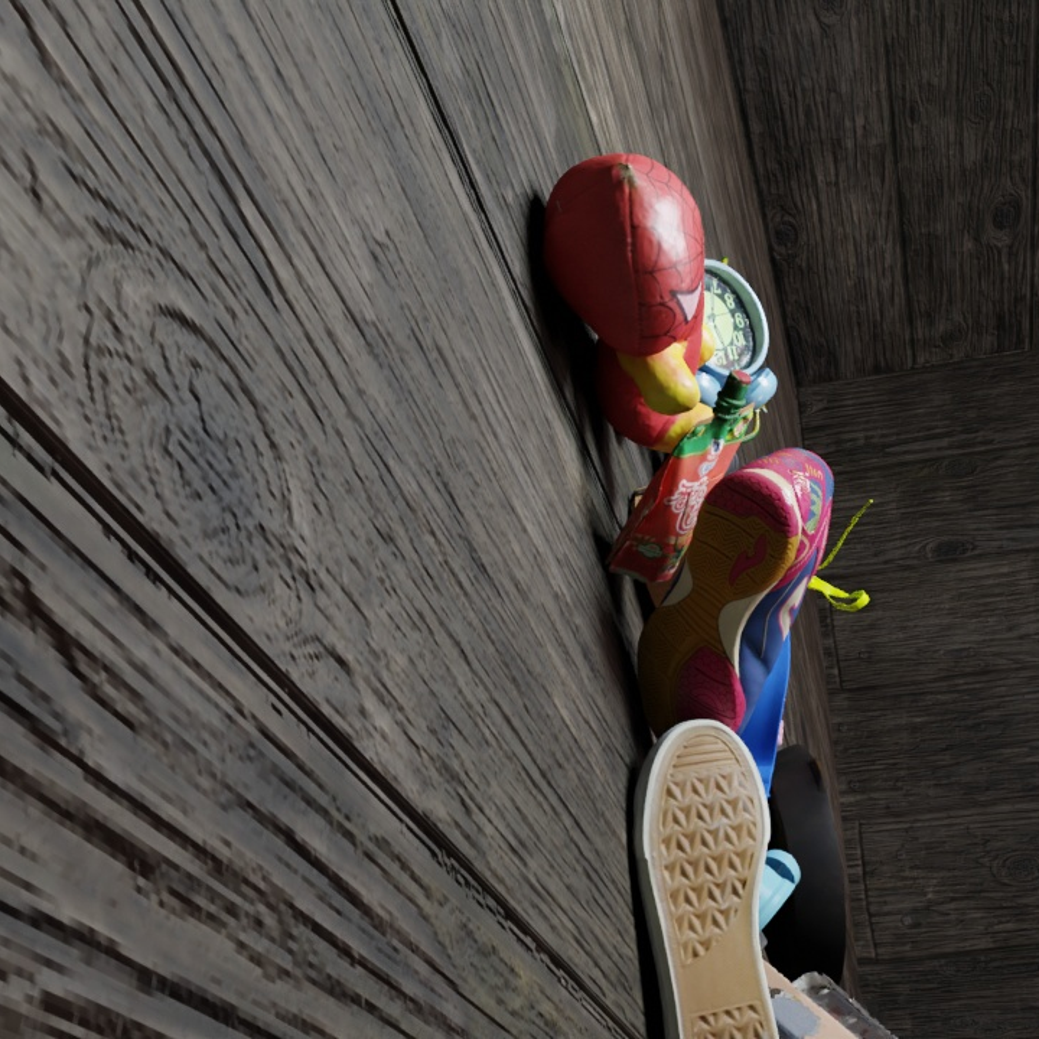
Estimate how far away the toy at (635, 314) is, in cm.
83.9
